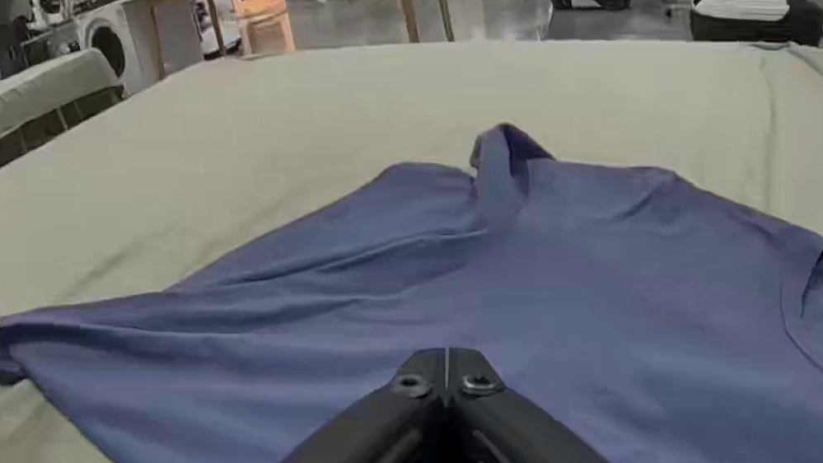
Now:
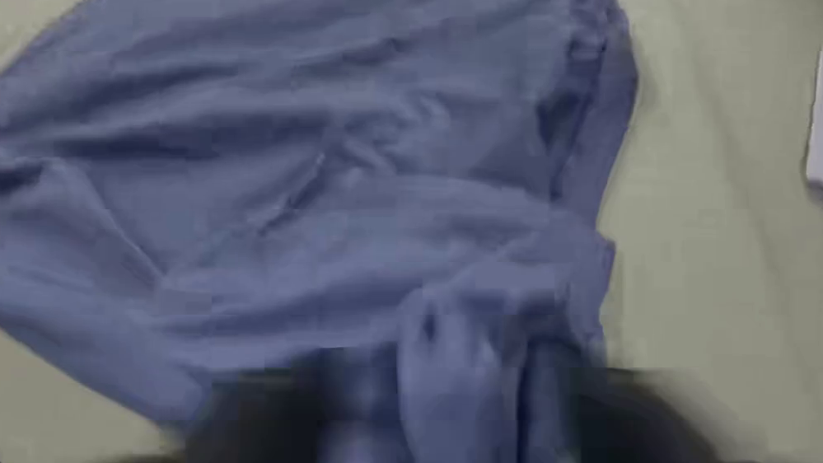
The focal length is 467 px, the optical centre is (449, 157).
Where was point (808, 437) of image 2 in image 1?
out of view
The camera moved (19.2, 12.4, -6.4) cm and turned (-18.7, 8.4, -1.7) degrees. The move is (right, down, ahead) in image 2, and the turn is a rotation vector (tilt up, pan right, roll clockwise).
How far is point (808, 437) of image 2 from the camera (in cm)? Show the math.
In image 1: out of view, so can't triangulate
Depth by eye ≈ 14.7 cm
